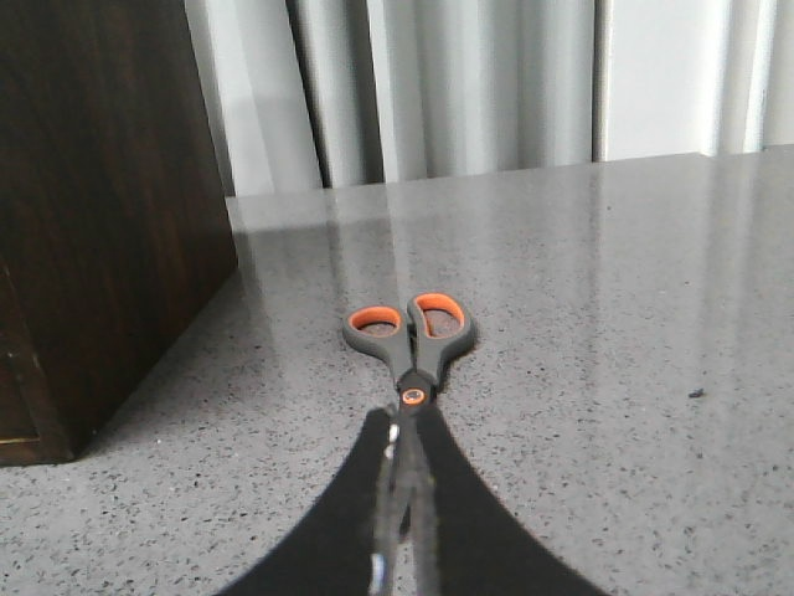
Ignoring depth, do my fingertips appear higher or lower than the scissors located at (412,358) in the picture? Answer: Lower
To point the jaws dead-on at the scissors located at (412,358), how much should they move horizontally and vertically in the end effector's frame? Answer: Right 0.008 metres and down 0.082 metres
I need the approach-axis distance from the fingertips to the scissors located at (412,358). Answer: 0.195 metres
